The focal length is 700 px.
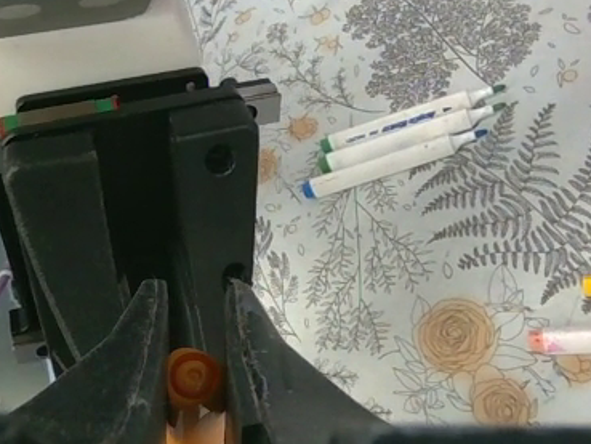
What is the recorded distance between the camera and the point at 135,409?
0.079 metres

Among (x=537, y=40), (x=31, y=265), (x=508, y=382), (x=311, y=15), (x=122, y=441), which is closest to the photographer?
(x=122, y=441)

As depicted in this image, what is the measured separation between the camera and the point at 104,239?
0.529 ft

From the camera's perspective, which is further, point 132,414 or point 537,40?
point 537,40

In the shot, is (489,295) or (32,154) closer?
(32,154)

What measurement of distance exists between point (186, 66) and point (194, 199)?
0.037 metres

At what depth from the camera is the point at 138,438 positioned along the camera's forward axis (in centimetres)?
7.0

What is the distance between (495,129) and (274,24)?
0.196m

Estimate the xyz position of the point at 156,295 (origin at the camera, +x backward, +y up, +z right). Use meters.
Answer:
(-0.127, -0.014, -0.026)

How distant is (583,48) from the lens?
16.04 inches

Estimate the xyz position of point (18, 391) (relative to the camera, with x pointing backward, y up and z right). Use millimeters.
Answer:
(-480, -123, -200)

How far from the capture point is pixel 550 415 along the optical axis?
0.337 meters

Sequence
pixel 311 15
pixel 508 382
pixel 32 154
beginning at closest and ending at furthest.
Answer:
pixel 32 154, pixel 508 382, pixel 311 15

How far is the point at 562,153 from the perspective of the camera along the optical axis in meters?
0.388

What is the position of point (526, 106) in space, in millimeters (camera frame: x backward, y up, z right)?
(-407, 65, 127)

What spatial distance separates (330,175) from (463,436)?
1.300 ft

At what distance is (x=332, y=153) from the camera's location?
43.4 cm

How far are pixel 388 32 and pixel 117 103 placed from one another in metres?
0.334

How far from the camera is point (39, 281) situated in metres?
0.161

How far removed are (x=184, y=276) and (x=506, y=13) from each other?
1.096 ft

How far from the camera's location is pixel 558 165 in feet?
1.264

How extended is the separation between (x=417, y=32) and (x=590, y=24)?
0.330 ft
